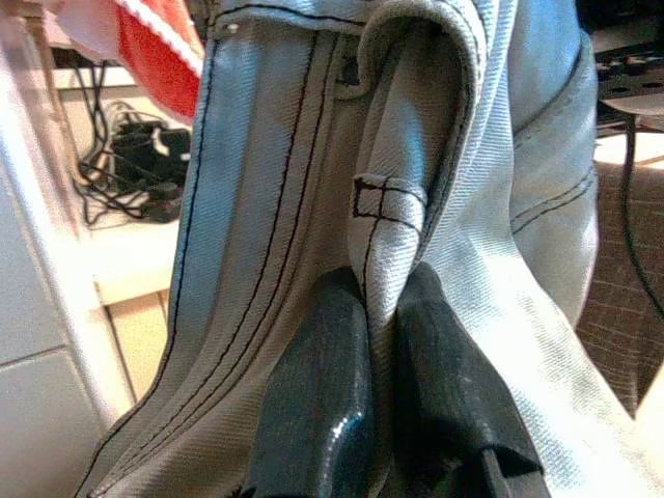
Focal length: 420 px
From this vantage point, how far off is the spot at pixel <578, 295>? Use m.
Around 0.165 m.
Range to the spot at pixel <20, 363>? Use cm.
Around 24.5 cm.
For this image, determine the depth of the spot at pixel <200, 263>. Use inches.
Around 4.2 in.
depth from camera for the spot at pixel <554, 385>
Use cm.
Around 10.8 cm.
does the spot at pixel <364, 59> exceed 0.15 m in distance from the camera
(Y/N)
N.
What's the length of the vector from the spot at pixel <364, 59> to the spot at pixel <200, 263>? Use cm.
Around 6.1 cm.
